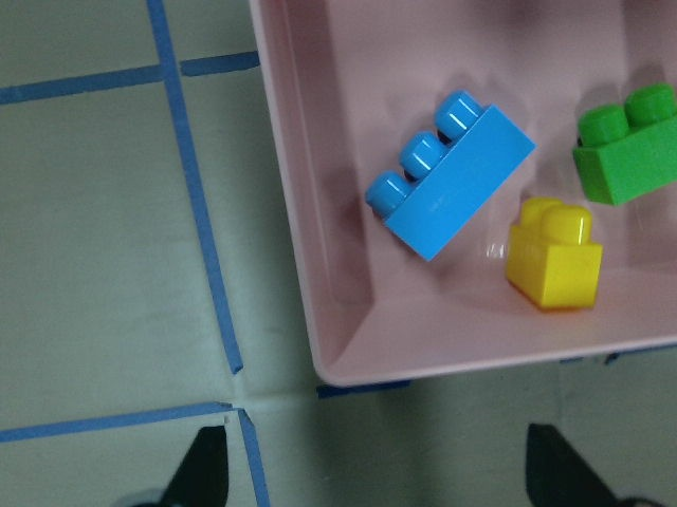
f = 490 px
Seen from the wrist camera, the yellow block is offset from the fingertips by 10.8cm right.
The gripper's vertical error to the yellow block, expressed in its own frame, is 3.8cm up.
Ignoring sideways offset, the yellow block is ahead of the fingertips along the gripper's axis by 12.7cm.
